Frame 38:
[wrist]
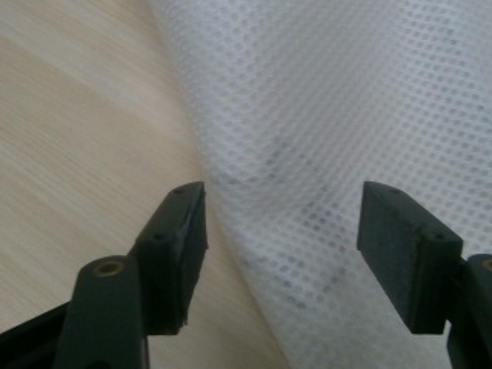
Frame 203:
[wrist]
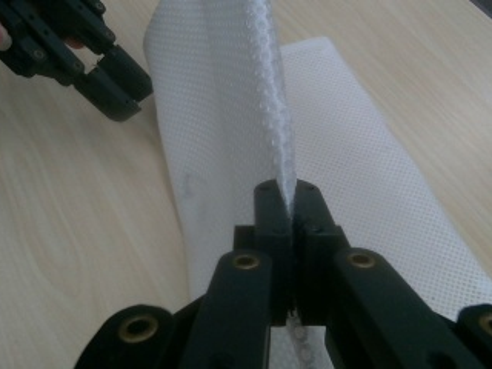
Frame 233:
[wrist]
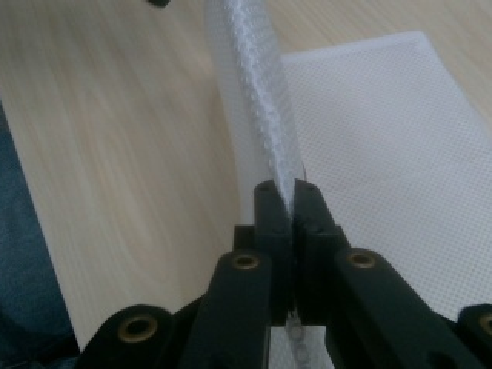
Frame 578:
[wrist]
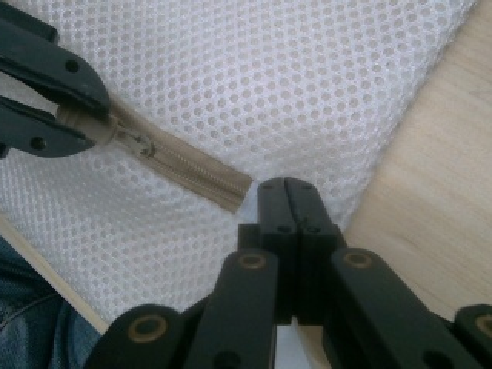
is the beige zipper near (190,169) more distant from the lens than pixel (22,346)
No
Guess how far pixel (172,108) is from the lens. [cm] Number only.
12.6
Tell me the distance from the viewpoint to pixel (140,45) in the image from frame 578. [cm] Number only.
13.1
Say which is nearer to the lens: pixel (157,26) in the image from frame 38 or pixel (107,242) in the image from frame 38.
pixel (107,242) in the image from frame 38
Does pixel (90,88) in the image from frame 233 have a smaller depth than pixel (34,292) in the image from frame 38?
No
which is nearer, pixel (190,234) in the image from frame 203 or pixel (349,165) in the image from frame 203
pixel (190,234) in the image from frame 203
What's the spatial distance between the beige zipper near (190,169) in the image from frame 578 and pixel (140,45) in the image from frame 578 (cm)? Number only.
5.5
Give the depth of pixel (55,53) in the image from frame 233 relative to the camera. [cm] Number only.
30.3
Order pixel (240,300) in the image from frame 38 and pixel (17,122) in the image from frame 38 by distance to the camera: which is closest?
pixel (240,300) in the image from frame 38
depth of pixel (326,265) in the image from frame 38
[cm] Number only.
11.1
